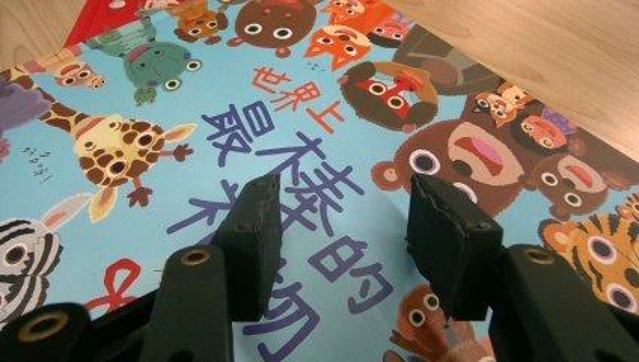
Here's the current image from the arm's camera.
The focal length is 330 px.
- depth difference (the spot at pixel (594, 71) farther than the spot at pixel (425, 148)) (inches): 2.1
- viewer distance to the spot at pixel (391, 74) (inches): 6.0
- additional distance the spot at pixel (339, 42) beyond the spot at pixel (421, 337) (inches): 2.7
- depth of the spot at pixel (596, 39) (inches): 7.8
